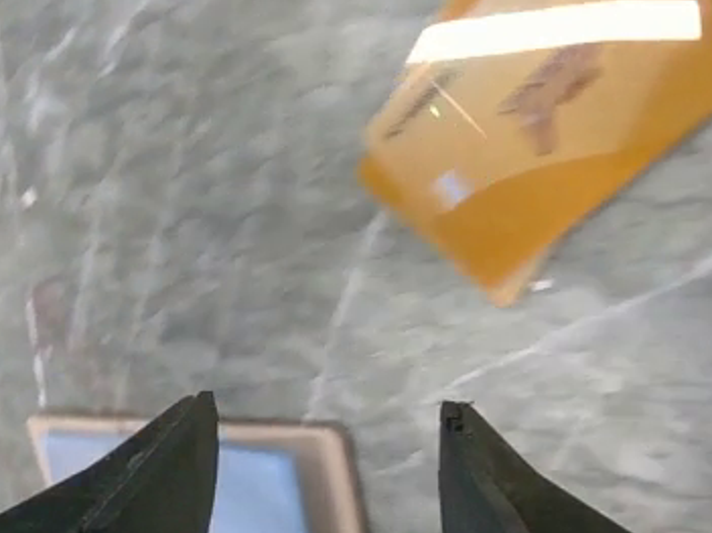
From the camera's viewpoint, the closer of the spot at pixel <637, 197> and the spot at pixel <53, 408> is the spot at pixel <637, 197>.
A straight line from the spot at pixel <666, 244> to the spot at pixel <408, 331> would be 7.7 cm long.
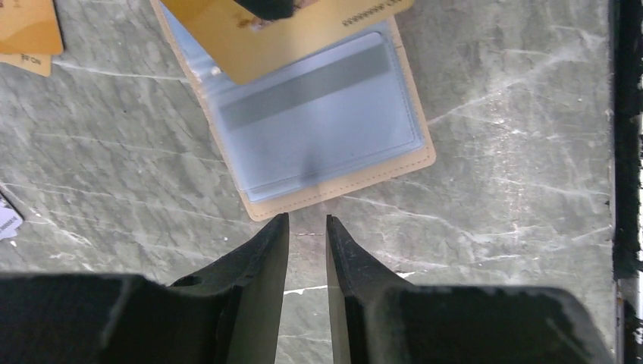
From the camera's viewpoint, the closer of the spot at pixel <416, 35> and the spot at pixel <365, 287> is the spot at pixel <365, 287>.
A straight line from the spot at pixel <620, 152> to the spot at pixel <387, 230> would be 11.5 cm long.
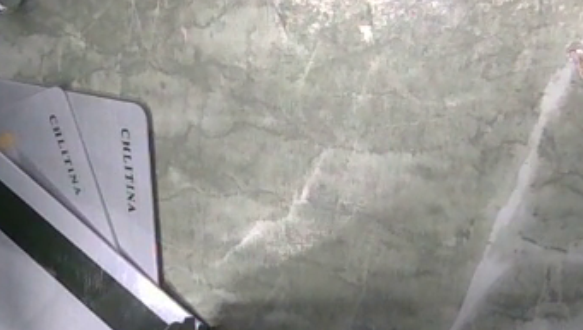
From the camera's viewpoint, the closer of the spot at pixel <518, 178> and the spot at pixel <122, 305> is the spot at pixel <518, 178>.
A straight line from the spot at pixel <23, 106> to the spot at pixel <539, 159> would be 11.2 cm long.
